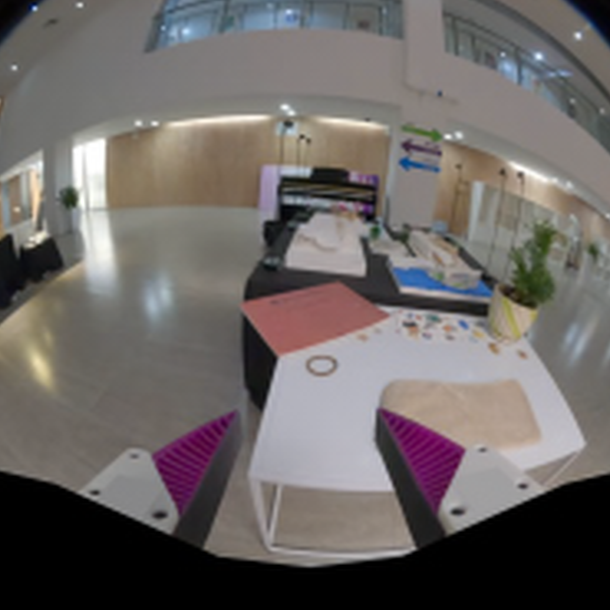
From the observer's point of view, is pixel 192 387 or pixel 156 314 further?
pixel 156 314

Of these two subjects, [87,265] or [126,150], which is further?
[126,150]

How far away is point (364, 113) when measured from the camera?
3.757 m

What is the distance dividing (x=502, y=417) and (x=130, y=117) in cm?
544.6

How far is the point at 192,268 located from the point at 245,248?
2.811 feet

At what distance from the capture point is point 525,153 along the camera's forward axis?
3038mm

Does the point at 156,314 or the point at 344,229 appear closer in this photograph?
the point at 344,229

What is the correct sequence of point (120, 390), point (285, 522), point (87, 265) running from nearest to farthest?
1. point (285, 522)
2. point (120, 390)
3. point (87, 265)

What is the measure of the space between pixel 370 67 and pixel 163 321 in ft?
12.033

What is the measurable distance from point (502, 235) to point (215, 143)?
21.127ft

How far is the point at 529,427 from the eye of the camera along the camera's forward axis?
1.430ft

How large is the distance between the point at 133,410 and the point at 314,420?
1317 millimetres

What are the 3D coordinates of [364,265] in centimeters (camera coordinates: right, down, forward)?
(24.7, -16.5, 117.9)

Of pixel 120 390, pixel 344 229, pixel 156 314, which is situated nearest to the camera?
pixel 344 229

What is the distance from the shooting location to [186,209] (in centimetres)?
576.1

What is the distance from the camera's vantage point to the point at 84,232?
13.982 feet

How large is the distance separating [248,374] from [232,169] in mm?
5310

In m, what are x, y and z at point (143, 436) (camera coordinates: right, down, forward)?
(-0.826, 0.669, 1.185)

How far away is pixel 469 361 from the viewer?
2.226 feet

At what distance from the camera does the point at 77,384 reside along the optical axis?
1367mm

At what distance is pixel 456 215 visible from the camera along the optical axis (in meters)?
5.225

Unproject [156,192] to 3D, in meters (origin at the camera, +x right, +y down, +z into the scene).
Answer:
(-3.420, -2.573, 5.642)

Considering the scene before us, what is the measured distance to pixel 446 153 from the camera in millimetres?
4651
